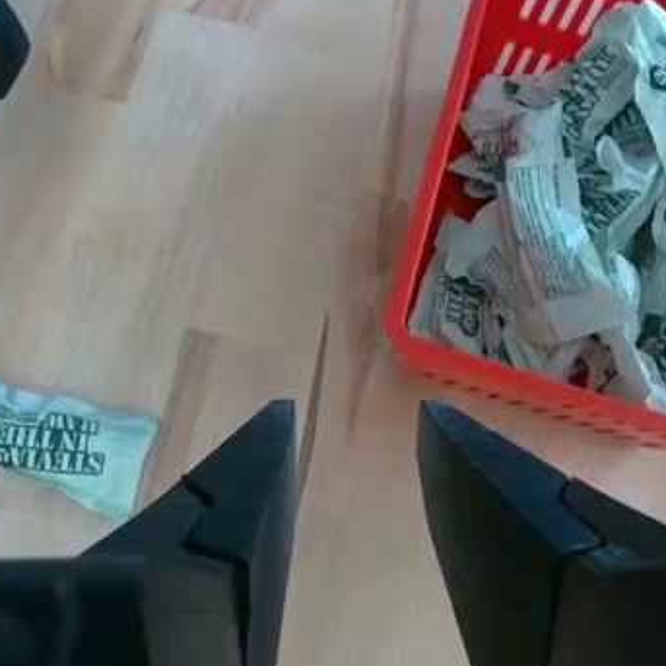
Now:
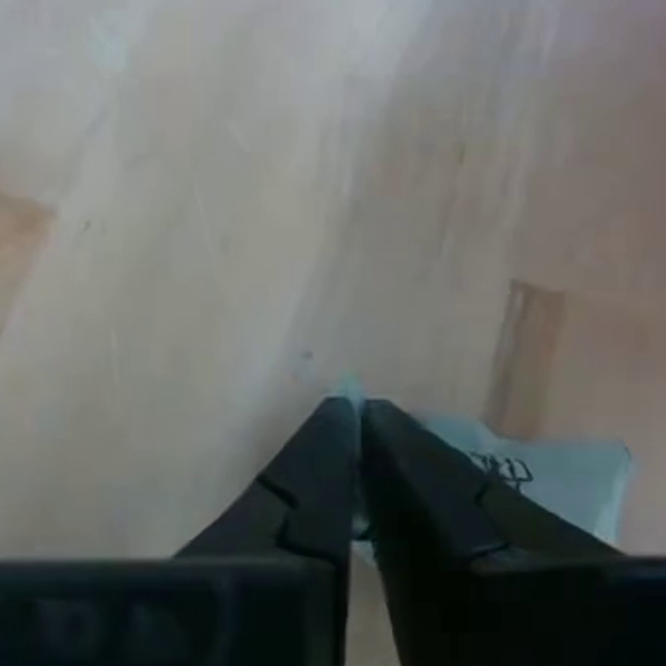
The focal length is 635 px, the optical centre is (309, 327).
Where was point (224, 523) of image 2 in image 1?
on the gripper
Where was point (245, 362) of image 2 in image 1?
[23, 390]
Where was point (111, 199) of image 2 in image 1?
out of view
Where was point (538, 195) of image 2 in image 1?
[207, 274]
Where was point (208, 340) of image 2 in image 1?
[1, 379]
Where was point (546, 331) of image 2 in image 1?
[206, 357]
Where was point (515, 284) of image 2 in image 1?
[188, 330]
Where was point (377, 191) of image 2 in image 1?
[107, 280]
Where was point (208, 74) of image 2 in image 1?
[2, 213]
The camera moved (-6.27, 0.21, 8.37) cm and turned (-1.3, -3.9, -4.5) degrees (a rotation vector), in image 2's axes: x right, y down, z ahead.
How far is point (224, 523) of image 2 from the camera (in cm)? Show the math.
In image 1: it moves with the camera, so can't triangulate
Estimated depth: about 6.5 cm
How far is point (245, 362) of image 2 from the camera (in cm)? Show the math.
In image 1: (23, 390)
Lens distortion: small
With the camera's turn undone = (23, 390) rotated by (1.3, 3.9, 4.5) degrees = (71, 354)
Parallax in x = 71 - 245 = -174 px
Pixels from centre = 71 - 309 = -238 px
Depth = (focal length * move right - pixels from centre * move ahead) / parallax = (635 * (-6.27) - (-238) * 8.37) / (-174) = (-3981.45 - (-1992.06)) / (-174) = -1989.39 / (-174) = 11.4 cm
